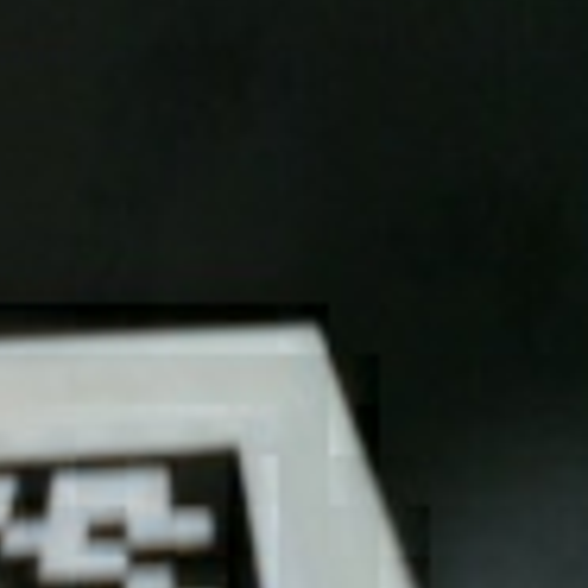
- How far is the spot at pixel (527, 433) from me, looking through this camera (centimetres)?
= 9.2
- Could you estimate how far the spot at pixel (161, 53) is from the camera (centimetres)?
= 8.4
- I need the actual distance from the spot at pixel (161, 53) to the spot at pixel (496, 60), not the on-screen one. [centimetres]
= 2.8
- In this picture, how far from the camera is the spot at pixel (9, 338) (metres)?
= 0.086
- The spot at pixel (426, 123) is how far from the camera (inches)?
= 3.4
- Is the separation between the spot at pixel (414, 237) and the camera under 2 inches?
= No
